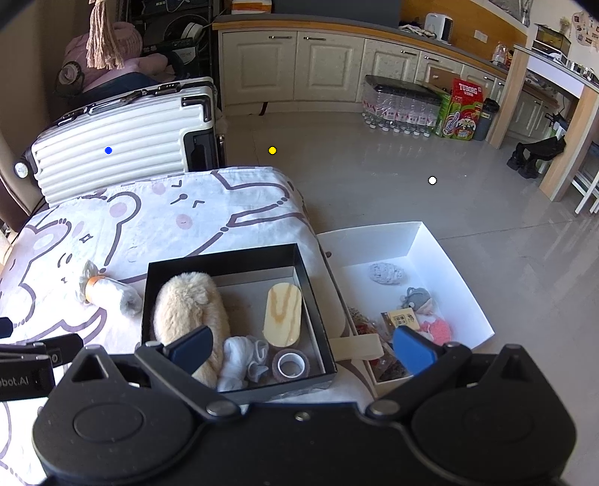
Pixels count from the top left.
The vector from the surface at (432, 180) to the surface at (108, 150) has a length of 1055mm.
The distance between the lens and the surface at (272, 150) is 1022mm.
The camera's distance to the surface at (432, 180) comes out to 975mm.
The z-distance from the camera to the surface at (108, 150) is 459mm.
